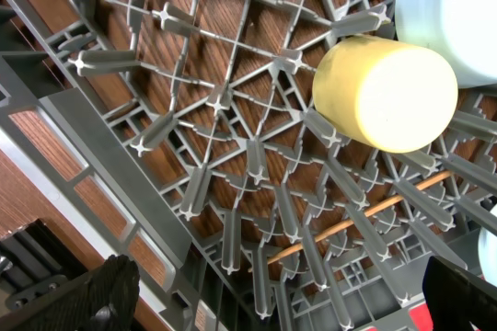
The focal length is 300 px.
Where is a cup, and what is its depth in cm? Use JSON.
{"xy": [386, 92], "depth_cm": 15.5}
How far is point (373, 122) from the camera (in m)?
0.160
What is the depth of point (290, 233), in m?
0.212
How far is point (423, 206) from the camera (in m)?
0.244
